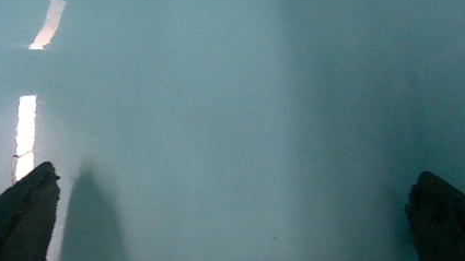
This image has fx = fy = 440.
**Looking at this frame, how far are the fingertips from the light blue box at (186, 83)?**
I estimate 0.028 meters.

